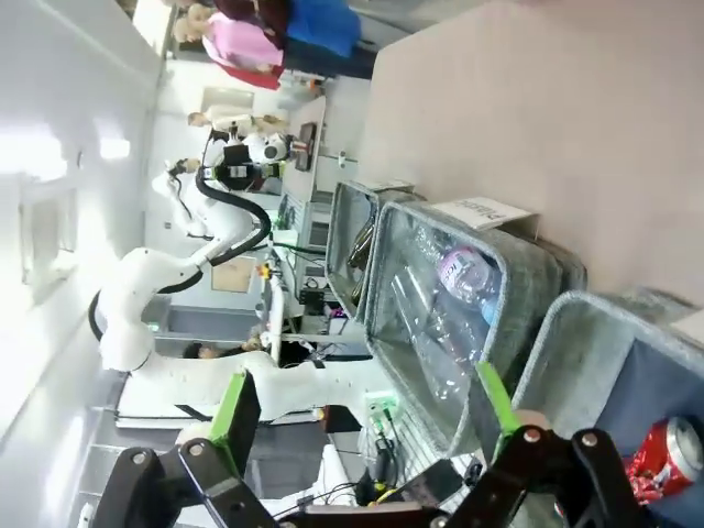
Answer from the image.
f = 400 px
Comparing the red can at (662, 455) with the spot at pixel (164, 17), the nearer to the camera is the red can at (662, 455).
